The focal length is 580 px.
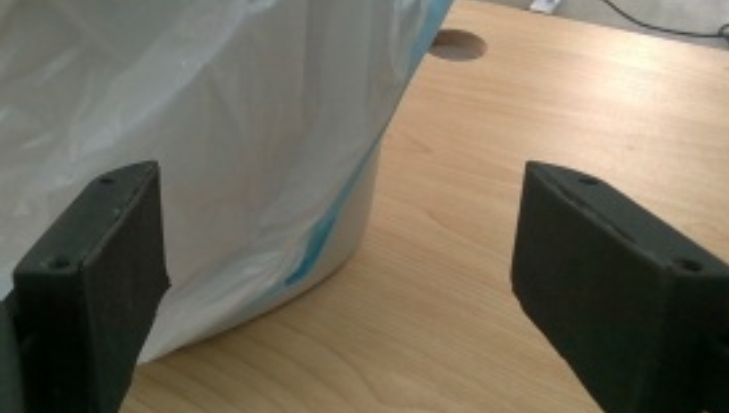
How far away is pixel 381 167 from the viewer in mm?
342

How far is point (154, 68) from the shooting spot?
13.7cm

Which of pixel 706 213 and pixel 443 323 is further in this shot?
pixel 706 213

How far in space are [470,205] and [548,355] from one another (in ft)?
0.299

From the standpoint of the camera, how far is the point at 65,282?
6.4 cm

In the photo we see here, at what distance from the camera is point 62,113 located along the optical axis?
0.136 meters

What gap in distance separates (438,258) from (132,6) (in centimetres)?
20.2

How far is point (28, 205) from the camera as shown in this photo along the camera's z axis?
0.473 ft

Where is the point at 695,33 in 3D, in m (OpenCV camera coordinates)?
(0.975, -0.518, 1.832)

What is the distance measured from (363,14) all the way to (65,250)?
108 mm

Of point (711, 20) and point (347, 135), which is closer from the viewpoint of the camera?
point (347, 135)

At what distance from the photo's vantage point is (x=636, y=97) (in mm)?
408

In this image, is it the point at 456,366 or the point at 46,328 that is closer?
the point at 46,328

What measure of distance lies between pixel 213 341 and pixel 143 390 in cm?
3.4

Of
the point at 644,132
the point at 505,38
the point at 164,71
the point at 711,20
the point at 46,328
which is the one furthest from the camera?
the point at 711,20

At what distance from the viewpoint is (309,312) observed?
0.266m

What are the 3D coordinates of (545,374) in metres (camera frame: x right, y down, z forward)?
(0.073, 0.068, 0.255)

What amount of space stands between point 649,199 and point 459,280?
0.126 meters

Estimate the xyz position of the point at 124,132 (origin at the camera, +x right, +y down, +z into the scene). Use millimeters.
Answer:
(-61, -19, 141)

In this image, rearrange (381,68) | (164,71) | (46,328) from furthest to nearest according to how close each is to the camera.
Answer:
(381,68)
(164,71)
(46,328)

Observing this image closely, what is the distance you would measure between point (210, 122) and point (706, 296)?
114mm

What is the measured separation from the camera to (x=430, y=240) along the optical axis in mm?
303

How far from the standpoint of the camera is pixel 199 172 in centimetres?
15.6
